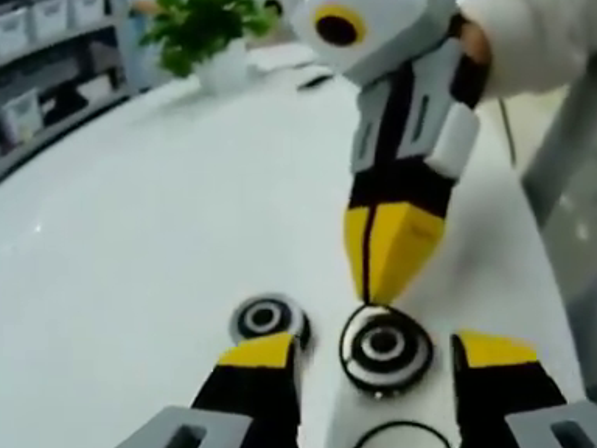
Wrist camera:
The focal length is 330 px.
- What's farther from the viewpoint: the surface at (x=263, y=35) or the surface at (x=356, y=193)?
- The surface at (x=263, y=35)
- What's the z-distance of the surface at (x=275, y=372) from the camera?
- 89 mm
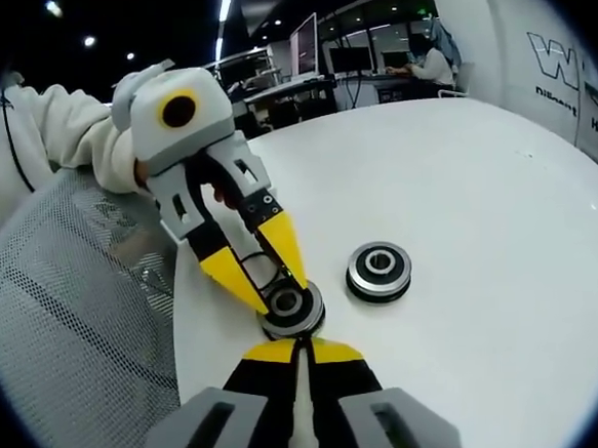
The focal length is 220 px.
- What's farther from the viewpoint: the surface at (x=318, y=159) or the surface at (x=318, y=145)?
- The surface at (x=318, y=145)
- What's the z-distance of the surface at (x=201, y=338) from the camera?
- 130 mm
